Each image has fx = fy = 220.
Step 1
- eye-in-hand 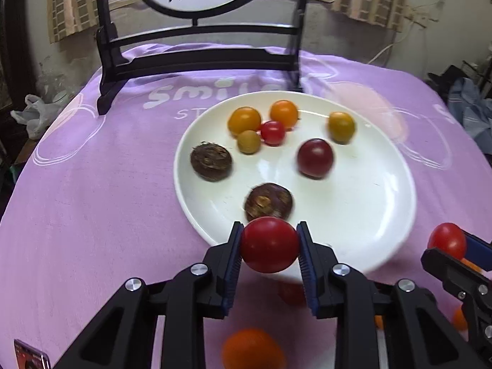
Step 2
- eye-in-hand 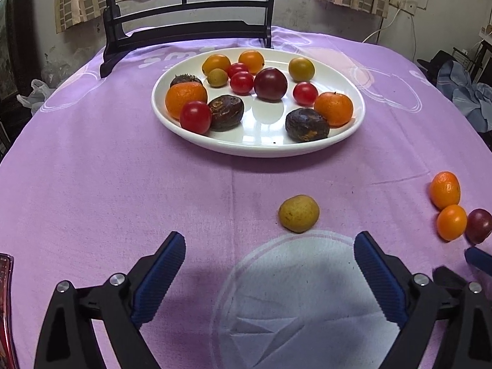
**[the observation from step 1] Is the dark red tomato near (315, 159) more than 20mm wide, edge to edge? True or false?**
true

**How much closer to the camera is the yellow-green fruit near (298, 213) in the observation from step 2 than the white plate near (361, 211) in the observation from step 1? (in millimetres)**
65

